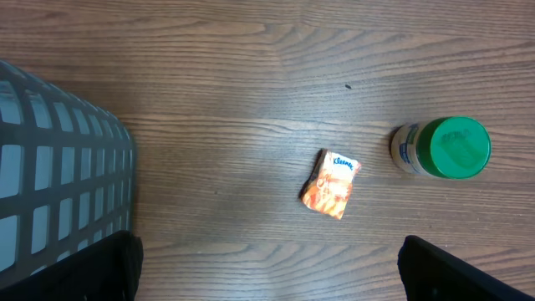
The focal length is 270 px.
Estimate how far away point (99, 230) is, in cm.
23.3
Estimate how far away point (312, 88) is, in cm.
35.4
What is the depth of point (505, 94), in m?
0.365
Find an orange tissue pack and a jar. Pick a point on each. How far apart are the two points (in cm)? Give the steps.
Orange tissue pack: at (329, 184), depth ≈ 32.4 cm
Jar: at (440, 146), depth ≈ 27.6 cm
Gap across the image ≈ 11.2 cm
Depth gap = 32.4 - 27.6 = 4.8 cm
Straight-line distance = √(gap across the image² + depth gap²) = √(11.2² + 4.8²) = 12.2 cm
